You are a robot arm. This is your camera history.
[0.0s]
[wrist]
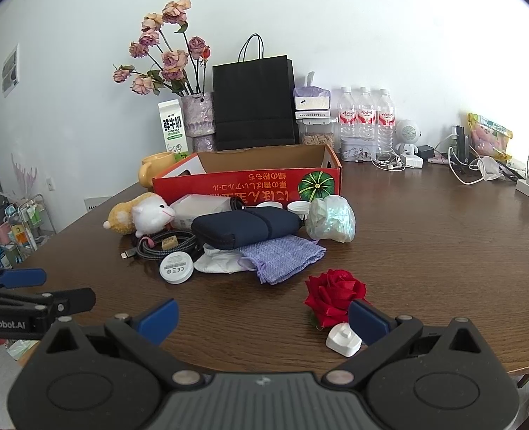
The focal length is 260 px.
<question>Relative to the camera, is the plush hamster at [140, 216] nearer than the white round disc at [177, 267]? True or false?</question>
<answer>False.</answer>
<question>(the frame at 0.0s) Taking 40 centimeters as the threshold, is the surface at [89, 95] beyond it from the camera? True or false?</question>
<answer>True.</answer>
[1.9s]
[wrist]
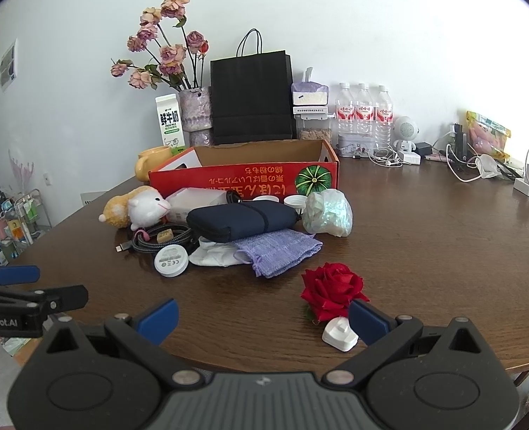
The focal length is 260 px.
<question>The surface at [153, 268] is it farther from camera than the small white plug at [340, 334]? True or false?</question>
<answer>True.</answer>
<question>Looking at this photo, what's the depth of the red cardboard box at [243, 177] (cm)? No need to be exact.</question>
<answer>42 centimeters.</answer>
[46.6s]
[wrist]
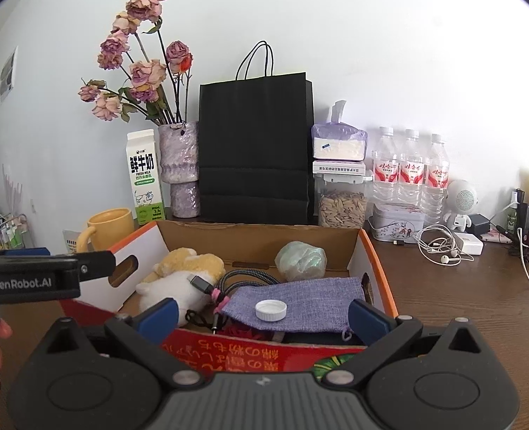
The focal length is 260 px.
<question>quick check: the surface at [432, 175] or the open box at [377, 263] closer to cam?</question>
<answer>The open box at [377, 263].</answer>
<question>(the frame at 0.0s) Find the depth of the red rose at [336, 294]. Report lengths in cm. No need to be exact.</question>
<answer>20 centimeters.</answer>
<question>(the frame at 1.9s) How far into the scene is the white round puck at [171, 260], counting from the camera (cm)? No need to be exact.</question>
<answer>28 centimeters.</answer>
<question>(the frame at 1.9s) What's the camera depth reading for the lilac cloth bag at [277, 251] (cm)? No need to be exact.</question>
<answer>28 centimeters.</answer>
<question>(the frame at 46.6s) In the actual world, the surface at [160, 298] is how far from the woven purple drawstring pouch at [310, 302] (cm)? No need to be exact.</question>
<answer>15 centimeters.</answer>
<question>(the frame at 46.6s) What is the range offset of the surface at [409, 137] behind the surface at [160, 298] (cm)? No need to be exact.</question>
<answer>26 centimeters.</answer>
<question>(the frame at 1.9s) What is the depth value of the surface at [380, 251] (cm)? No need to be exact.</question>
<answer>29 centimeters.</answer>
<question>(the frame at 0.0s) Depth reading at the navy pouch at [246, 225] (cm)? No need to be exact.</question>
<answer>29 centimeters.</answer>
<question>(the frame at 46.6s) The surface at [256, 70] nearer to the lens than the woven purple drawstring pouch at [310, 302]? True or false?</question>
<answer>False.</answer>
